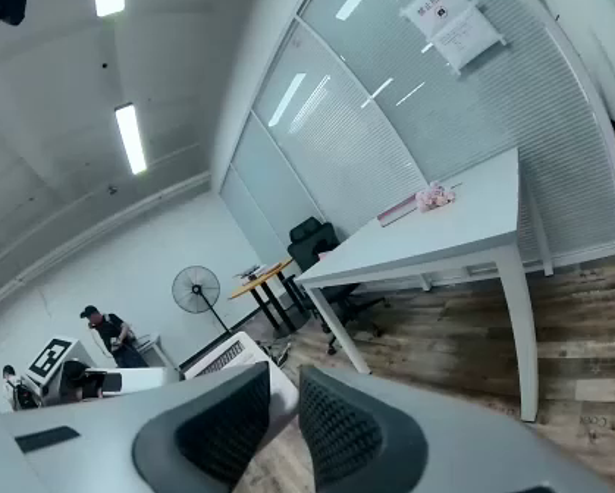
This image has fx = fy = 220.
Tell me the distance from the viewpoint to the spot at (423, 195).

0.920 m

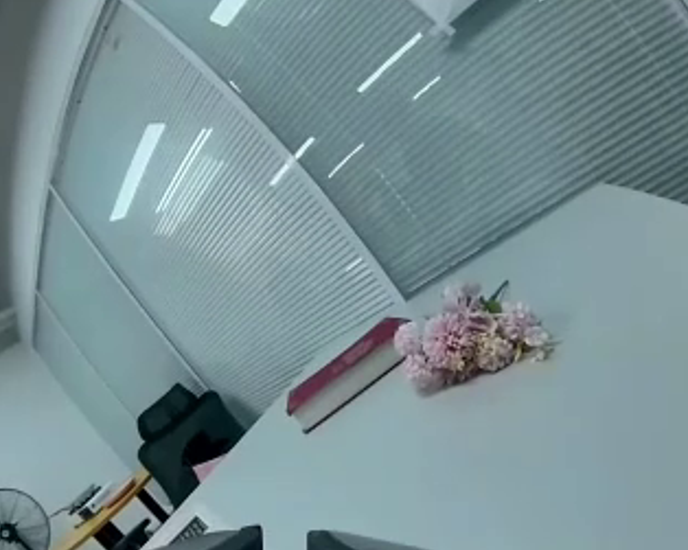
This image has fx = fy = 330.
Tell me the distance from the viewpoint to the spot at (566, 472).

0.184 m

